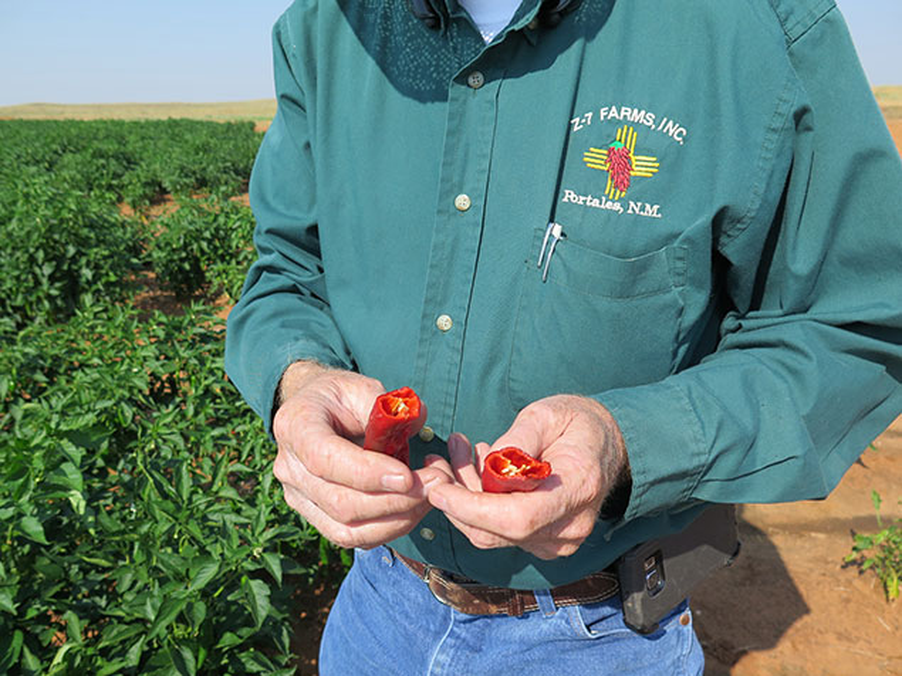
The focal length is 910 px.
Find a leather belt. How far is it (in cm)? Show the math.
Pixel: (503, 595)
Edge pixels: (392, 553), (617, 592)
Apparent size = √((617 - 392)² + (592 - 553)²) = 228 px
True size ≈ 18.6 cm
Distance from the camera = focal length · true size / apparent size = 910 · 18.6 / 228 = 74.2 cm
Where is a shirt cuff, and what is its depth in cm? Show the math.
Pixel: (658, 445)
Edge pixels: (647, 385), (668, 509)
Apparent size = √((668 - 647)² + (509 - 385)²) = 126 px
True size ≈ 8.5 cm
Distance from the camera = focal length · true size / apparent size = 910 · 8.5 / 126 = 61.4 cm
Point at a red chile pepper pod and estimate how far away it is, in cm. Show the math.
Pixel: (394, 423)
Edge pixels: (382, 452), (409, 388)
Apparent size = √((409 - 382)² + (452 - 388)²) = 69 px
True size ≈ 4.4 cm
Distance from the camera = focal length · true size / apparent size = 910 · 4.4 / 69 = 58.0 cm
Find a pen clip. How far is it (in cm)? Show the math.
Pixel: (554, 239)
Edge pixels: (541, 280), (556, 223)
Apparent size = √((556 - 541)² + (280 - 223)²) = 59 px
True size ≈ 4.2 cm
Distance from the camera = focal length · true size / apparent size = 910 · 4.2 / 59 = 64.8 cm
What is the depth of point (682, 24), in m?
0.628
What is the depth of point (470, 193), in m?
0.673
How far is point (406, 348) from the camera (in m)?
0.710
